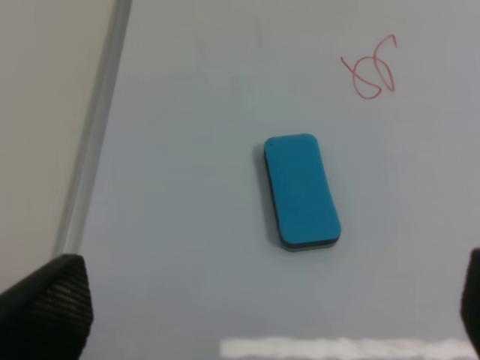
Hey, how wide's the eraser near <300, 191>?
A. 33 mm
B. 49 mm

B

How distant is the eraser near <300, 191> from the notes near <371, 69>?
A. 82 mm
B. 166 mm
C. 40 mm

B

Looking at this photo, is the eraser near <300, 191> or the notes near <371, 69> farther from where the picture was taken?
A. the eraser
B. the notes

B

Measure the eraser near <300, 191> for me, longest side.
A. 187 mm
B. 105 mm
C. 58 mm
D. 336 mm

B

